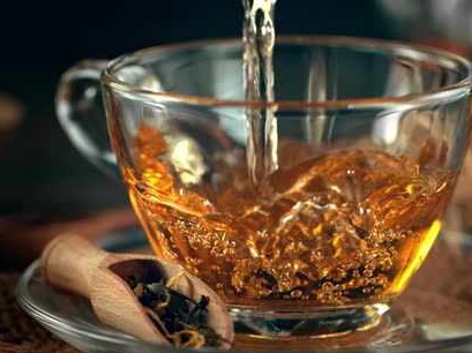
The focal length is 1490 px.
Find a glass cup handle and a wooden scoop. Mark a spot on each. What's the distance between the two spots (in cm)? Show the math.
Glass cup handle: pixel (85, 113), depth ≈ 44.0 cm
Wooden scoop: pixel (114, 290), depth ≈ 36.2 cm
Gap across the image ≈ 4.9 cm
Depth gap = 44.0 − 36.2 = 7.8 cm
Distance = √(gap across the image² + depth gap²) = √(4.9² + 7.8²) = 9.2 cm
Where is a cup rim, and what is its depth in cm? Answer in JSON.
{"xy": [337, 104], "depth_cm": 34.7}
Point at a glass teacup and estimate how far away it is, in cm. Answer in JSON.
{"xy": [285, 179], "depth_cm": 38.3}
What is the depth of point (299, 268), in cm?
36.6
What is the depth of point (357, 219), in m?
0.367
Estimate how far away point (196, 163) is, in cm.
39.0
